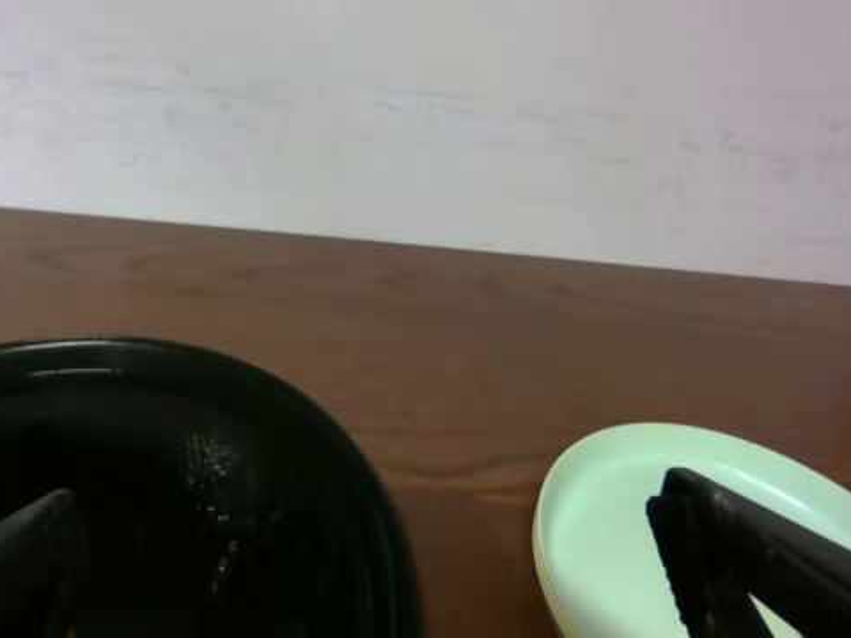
(1) Along the approach direction, how far is the plate located at (601, 575) past the fingertips?
Solution: 14 centimetres
(2) lateral offset of the plate located at (601, 575) from the gripper fingers?
Solution: right 12 centimetres
